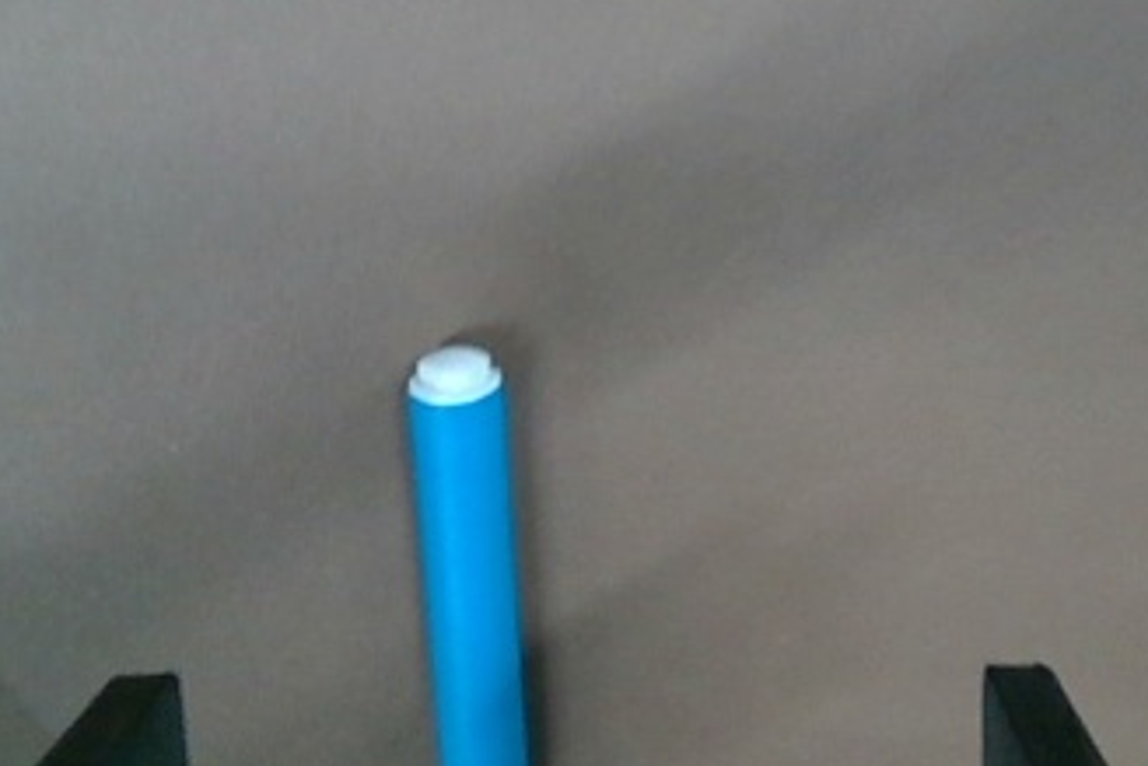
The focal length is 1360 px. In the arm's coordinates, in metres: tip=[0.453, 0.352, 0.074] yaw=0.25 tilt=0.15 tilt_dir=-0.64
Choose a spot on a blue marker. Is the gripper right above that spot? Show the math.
Blue marker: pixel (463, 442)
Where the gripper would land: (569, 446)
Gap right in the image ≈ -0.018 m
Gap up in the image ≈ 0.007 m
Image right, in the arm's axes = (cos(yaw), sin(yaw)) = (cos(0.25), sin(0.25)) = (0.969, 0.247)
Image up, in the arm's axes = (-sin(yaw), cos(yaw)) = (-0.247, 0.969)
Move = gap right * image right + gap up * image up = -0.018 * (0.969, 0.247) + 0.007 * (-0.247, 0.969) = (-0.019, 0.002) m
Goal = tip + move = (0.453, 0.352) + (-0.019, 0.002) = (0.434, 0.354) m
Distance to move = sqrt((-0.019)^2 + 0.002^2) = 0.019 m
Lined up (within 0.02 m)? 0.019 < 0.02, so yes
